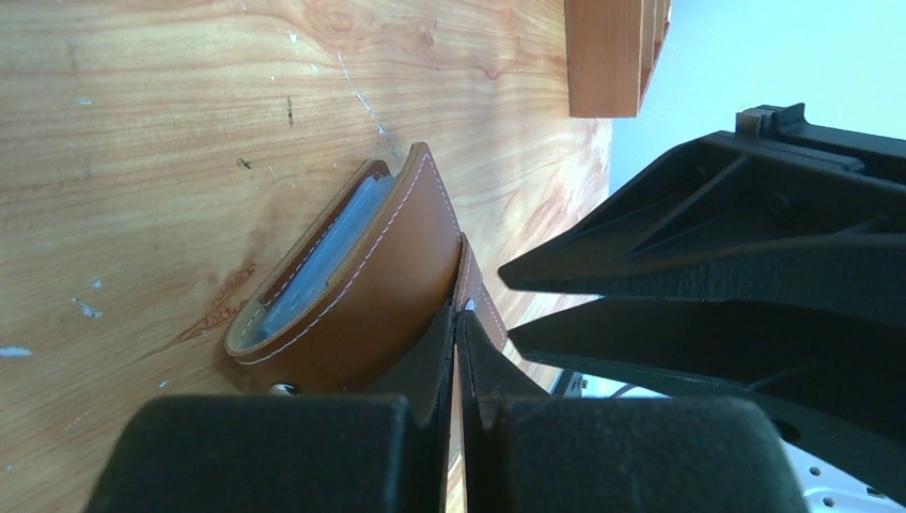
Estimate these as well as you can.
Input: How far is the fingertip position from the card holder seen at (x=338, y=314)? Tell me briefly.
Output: The card holder seen at (x=338, y=314) is located 2.1 inches from the end effector's fingertips.
